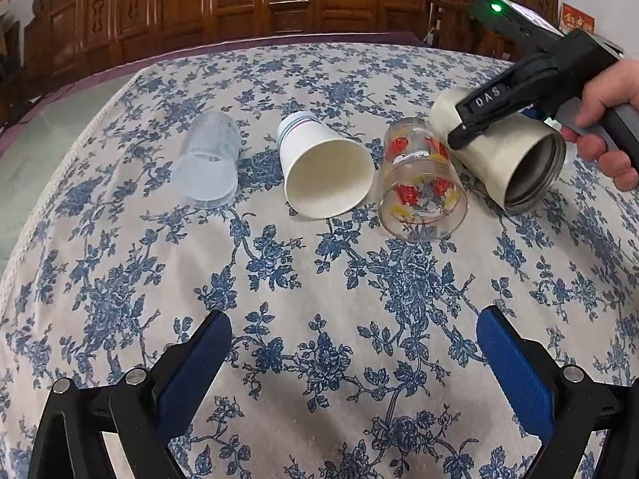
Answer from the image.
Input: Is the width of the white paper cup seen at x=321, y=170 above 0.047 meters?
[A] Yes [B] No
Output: A
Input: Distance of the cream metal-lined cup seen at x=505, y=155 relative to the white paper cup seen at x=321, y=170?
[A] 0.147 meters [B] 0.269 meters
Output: A
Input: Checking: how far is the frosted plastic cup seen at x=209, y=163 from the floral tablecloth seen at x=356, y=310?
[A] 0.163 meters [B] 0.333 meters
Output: A
